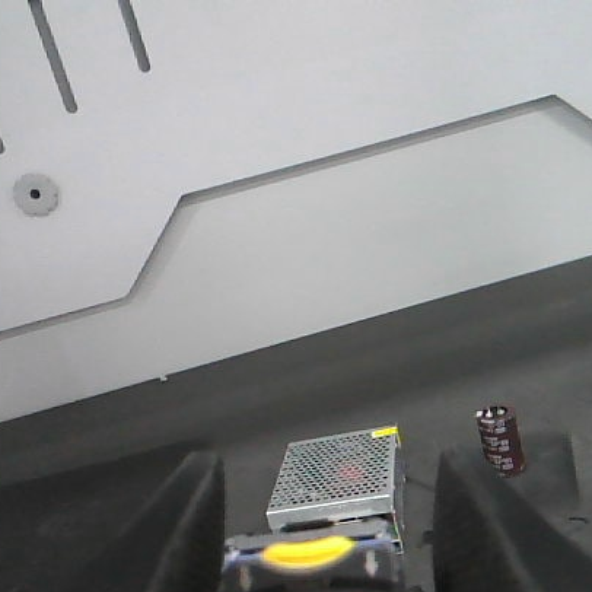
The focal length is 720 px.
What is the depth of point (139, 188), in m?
0.906
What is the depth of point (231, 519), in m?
0.617
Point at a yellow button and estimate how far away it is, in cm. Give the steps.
Location: (314, 553)
Opposite edges: (265, 560), (351, 548)
Size in pixels = √((351 − 265)² + (560 − 548)²) = 87 px
True size ≈ 1.3 cm
Depth = focal length × true size / size in pixels = 720 × 1.3 / 87 = 10.8 cm
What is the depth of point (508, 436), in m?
0.561
